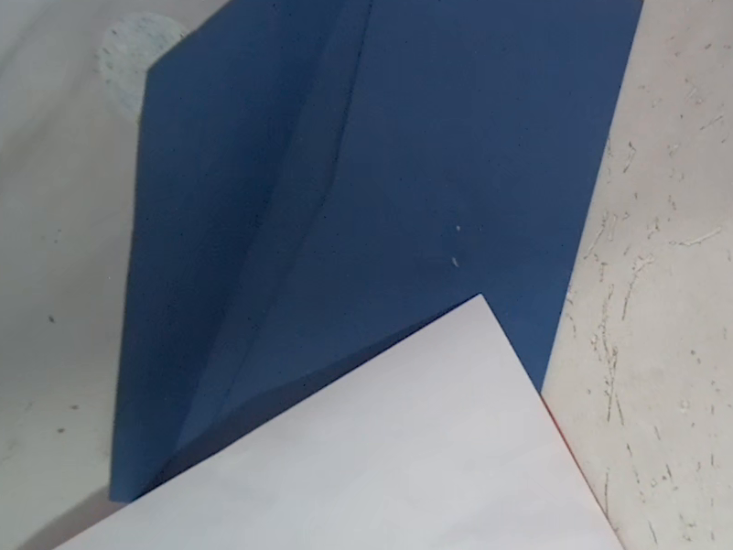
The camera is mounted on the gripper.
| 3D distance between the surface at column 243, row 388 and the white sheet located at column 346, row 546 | 60 millimeters |
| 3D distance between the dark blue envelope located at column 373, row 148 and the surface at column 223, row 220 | 56 millimeters |
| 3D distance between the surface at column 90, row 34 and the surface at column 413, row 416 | 170 millimeters |
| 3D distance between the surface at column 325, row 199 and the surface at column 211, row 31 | 61 millimeters |
